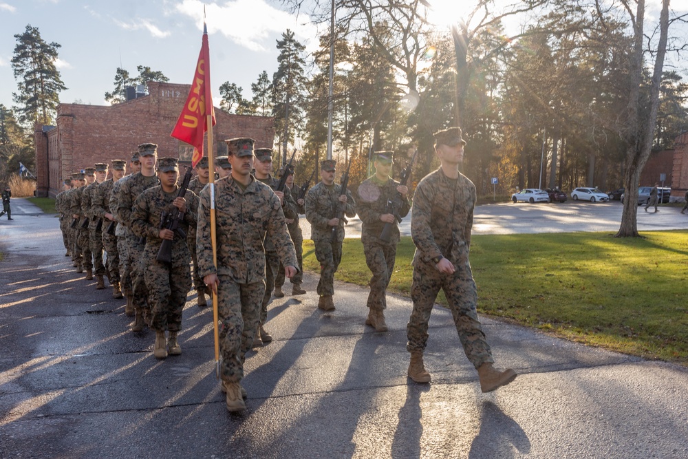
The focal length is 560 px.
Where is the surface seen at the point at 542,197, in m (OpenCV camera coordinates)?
(18.94, -3.02, 53.53)

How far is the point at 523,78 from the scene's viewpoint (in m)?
16.7

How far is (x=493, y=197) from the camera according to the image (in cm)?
5859

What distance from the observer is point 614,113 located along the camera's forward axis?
2155 cm

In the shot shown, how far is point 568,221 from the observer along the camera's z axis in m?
27.8

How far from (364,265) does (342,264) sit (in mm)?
642

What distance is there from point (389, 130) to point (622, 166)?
1021 inches

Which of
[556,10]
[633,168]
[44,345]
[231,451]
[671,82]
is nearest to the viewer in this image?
[231,451]

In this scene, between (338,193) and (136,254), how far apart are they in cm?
324

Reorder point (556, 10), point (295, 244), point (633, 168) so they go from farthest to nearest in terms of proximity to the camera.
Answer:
1. point (633, 168)
2. point (556, 10)
3. point (295, 244)

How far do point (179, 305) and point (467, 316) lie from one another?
3.26 m

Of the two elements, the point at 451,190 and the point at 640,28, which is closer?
the point at 451,190

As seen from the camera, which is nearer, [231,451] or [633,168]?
[231,451]

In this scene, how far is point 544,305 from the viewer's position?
8664mm

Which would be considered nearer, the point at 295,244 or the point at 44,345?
the point at 44,345

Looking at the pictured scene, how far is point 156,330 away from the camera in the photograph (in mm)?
6273

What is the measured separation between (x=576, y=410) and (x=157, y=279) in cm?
440

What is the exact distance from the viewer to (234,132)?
1738 inches

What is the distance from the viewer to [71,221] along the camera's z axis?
13656 millimetres

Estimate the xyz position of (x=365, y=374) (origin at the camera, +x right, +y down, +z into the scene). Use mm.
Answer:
(215, 1432, 5559)

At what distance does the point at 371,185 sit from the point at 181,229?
263 centimetres

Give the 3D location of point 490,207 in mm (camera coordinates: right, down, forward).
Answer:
(12012, -1800, 45875)

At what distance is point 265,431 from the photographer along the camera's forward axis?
424 centimetres
